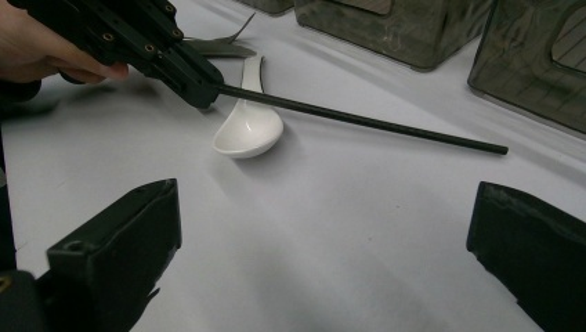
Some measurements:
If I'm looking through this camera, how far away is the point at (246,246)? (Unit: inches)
~5.8 in
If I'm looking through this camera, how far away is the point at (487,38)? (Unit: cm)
~16.3 cm
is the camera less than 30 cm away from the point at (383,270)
Yes
